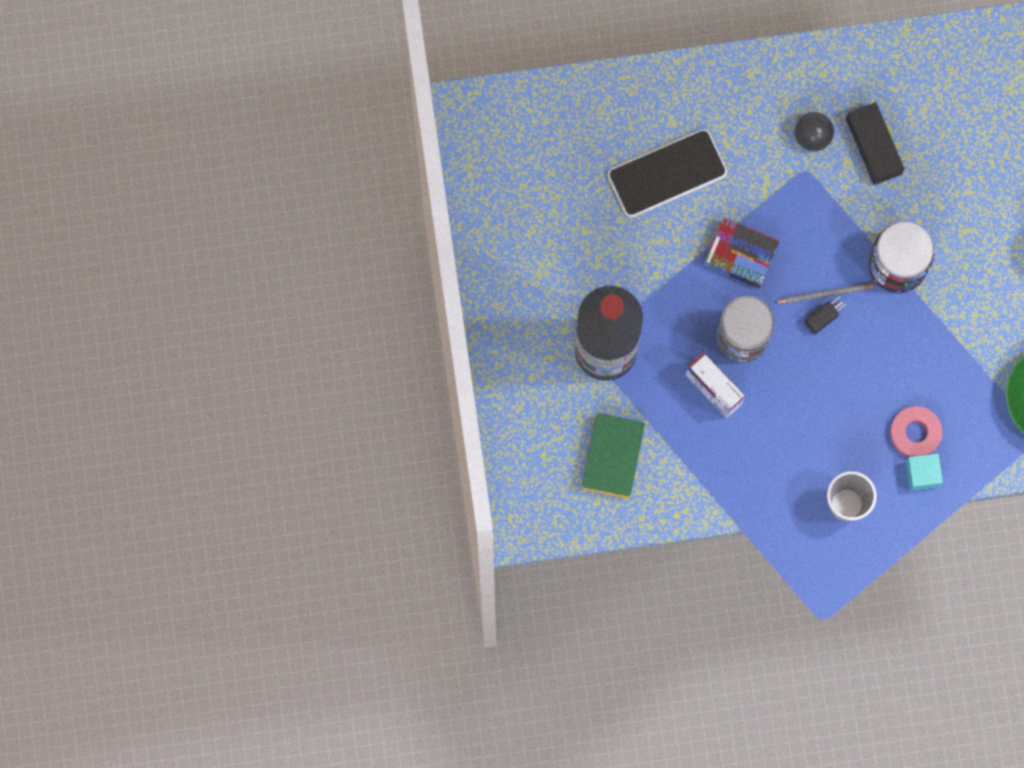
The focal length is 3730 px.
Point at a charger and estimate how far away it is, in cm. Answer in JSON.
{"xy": [823, 316], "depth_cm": 521.3}
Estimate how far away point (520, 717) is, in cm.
605.2
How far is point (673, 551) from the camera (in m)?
6.10
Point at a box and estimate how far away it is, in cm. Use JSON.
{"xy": [875, 143], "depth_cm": 524.9}
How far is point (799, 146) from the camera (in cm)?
528.9
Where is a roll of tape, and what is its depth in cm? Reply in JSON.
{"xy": [920, 418], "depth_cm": 519.8}
